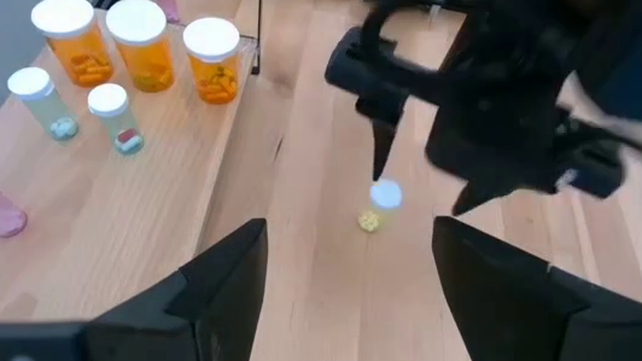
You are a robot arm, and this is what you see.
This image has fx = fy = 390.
Q: How long would a straight line from the point at <82, 174> to the point at <365, 44> be? (Unit: millimeters) Just the number.
A: 249
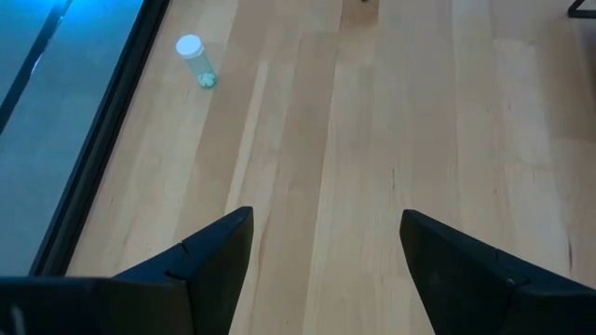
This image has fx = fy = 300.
Q: How long would a straight line from the point at <259, 292> to the point at <488, 160> be? (Unit: millimeters) Just the number.
A: 270
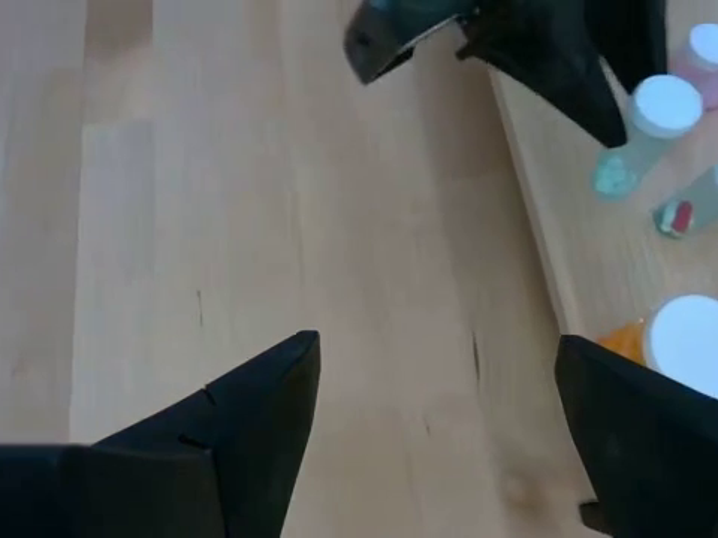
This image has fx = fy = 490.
Q: How long would a straight line from the point at <691, 350> to the point at <346, 121> be? (Unit: millimeters) Just the number.
A: 259
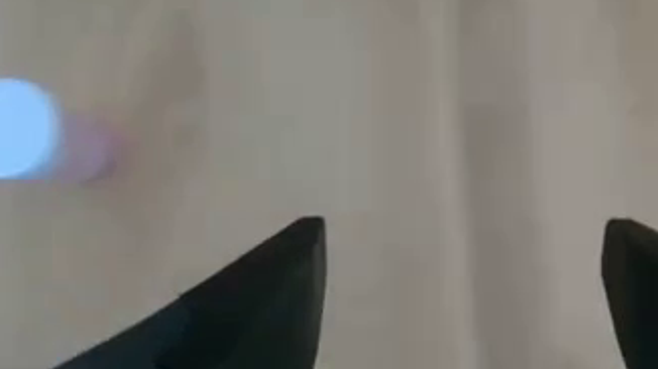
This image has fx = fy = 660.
Q: How long would a straight line from the point at <632, 43> to the point at <105, 281> be? (Unit: millimeters) Just the number.
A: 247
